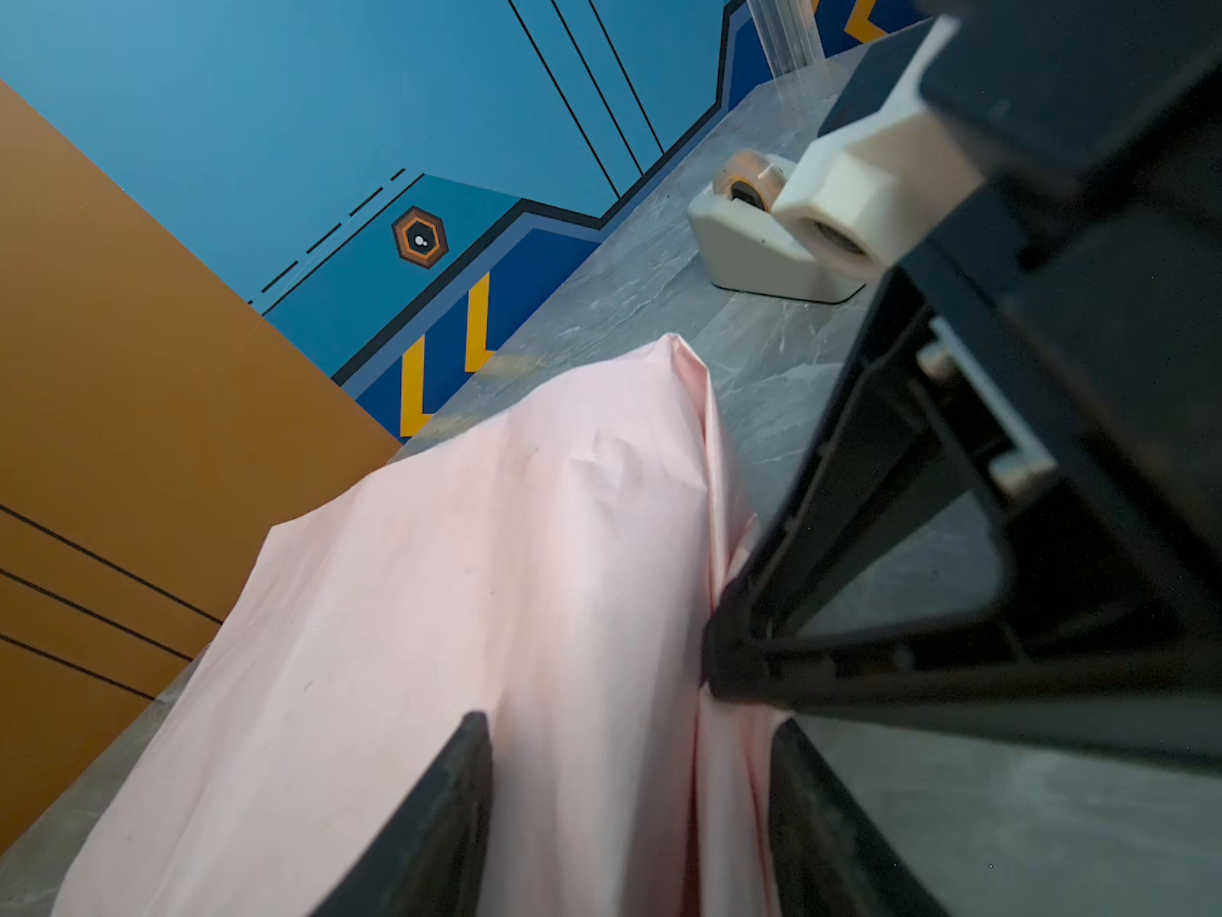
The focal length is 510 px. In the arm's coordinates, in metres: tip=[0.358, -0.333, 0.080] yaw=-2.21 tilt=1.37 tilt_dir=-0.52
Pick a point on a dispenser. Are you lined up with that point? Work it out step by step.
Dispenser: at (755, 238)
Going straight down, the gripper lands at: (625, 748)
Offset right in the picture ≈ 0.063 m
Offset up in the picture ≈ 0.239 m
Picture right, in the arm's axes = (cos(yaw), sin(yaw)) = (cos(-2.21), sin(-2.21)) = (-0.597, -0.803)
Picture up, in the arm's axes = (-sin(yaw), cos(yaw)) = (0.803, -0.597)
Move = offset right · picture right + offset up · picture up = 0.063 · (-0.597, -0.803) + 0.239 · (0.803, -0.597) = (0.154, -0.193) m
Target = tip + move = (0.358, -0.333) + (0.154, -0.193) = (0.512, -0.526) m
Distance to move = √(0.154² + (-0.193)²) = 0.247 m
Lined up (within 0.02 m)? 0.247 ≥ 0.02, so no
